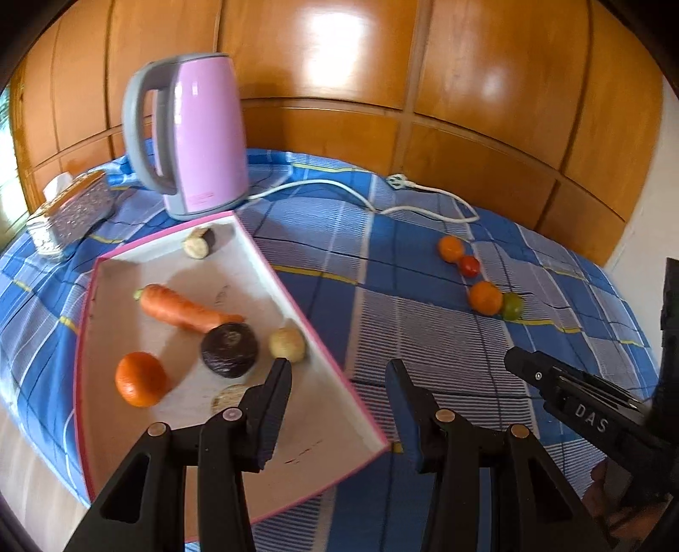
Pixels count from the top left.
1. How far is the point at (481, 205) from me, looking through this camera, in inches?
Looks like 19.0 inches.
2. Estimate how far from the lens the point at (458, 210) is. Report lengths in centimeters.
Depth: 42.4 centimeters.
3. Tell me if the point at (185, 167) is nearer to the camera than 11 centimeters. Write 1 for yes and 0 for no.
0
